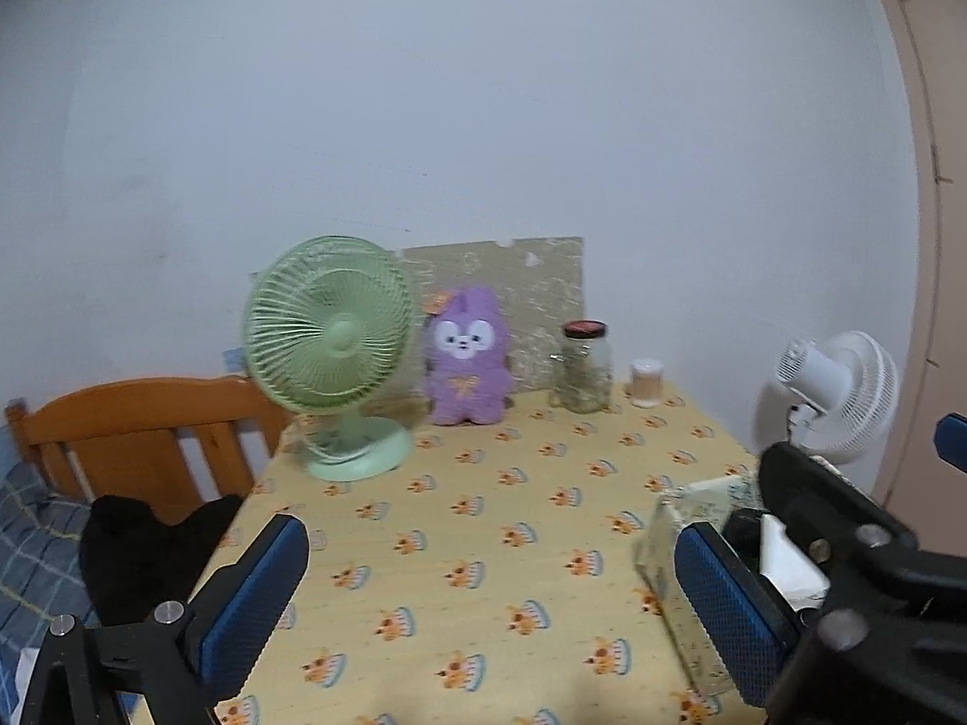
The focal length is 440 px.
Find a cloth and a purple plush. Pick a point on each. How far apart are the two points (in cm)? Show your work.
Cloth: at (137, 562), depth ~ 59.1 cm
Purple plush: at (469, 380), depth ~ 68.8 cm
Gap across the image ~ 71.3 cm
Depth gap = 68.8 - 59.1 = 9.7 cm
Total distance = sqrt(gap across the image**2 + depth gap**2) = sqrt(71.3**2 + 9.7**2) = 72.0 cm
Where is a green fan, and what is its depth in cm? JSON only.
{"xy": [329, 313], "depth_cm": 46.8}
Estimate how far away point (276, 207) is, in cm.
65.5
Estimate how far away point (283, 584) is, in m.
0.091
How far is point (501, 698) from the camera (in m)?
0.274
